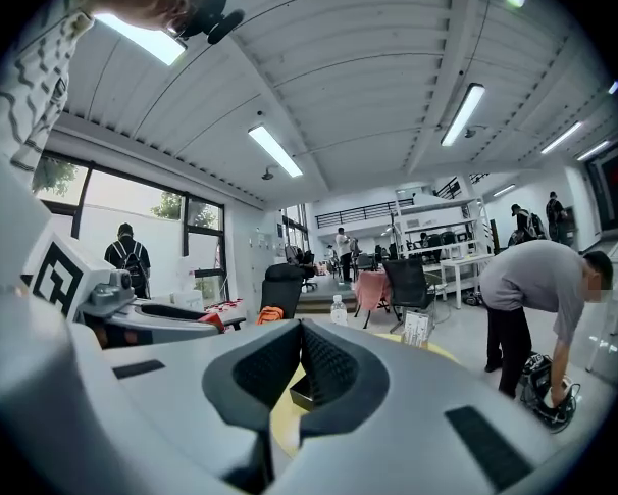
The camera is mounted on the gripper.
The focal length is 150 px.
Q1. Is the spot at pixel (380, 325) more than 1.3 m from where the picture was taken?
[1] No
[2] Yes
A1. [2] Yes

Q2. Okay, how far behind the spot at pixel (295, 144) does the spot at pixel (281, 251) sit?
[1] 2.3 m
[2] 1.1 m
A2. [1] 2.3 m

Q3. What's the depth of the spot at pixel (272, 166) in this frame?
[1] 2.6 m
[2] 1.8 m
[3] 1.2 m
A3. [1] 2.6 m

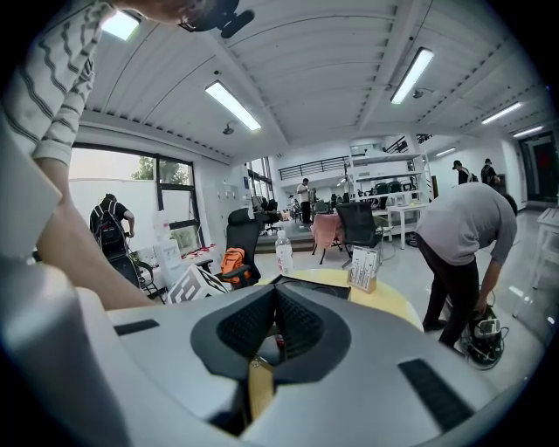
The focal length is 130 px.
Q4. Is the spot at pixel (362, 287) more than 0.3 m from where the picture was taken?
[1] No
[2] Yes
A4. [2] Yes

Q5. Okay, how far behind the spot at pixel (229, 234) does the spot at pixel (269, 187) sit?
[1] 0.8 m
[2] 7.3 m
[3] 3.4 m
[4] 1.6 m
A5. [3] 3.4 m

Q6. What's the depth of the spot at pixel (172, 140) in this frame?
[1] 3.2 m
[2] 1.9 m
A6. [2] 1.9 m

